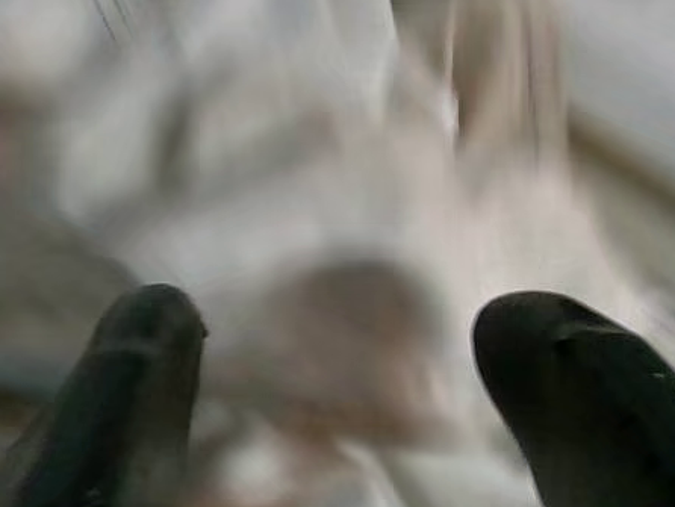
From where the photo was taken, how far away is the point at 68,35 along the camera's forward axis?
17.3cm

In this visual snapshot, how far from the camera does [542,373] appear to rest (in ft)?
0.280

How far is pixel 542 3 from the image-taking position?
22.7 cm

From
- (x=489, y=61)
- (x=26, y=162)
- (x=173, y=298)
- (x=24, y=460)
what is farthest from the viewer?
(x=489, y=61)

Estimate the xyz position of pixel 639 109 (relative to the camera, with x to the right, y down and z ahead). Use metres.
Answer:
(0.115, -0.055, 0.244)

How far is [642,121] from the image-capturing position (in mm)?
246

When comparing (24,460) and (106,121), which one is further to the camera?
(106,121)

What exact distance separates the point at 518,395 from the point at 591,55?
18.6 centimetres

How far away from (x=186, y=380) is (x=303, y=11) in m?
0.128

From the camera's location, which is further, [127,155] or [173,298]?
[127,155]

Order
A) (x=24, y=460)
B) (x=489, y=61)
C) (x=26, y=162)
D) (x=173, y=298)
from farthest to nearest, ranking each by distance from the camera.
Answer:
(x=489, y=61) → (x=26, y=162) → (x=173, y=298) → (x=24, y=460)

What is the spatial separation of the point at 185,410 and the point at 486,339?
0.051 metres

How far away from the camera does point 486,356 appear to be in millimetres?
105

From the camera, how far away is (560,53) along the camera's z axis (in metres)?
0.238

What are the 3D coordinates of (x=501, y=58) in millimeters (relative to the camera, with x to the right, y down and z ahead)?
(58, -70, 225)

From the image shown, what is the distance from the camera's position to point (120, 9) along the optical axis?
0.176 m

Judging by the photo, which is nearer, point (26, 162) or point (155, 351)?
point (155, 351)

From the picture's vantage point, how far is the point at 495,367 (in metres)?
0.101

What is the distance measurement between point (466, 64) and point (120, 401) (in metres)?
0.194

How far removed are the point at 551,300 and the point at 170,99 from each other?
113 millimetres

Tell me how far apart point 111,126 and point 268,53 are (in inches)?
1.84

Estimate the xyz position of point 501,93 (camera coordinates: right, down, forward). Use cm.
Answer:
(6.0, -5.9, 23.1)

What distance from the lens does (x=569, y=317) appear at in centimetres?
8.7
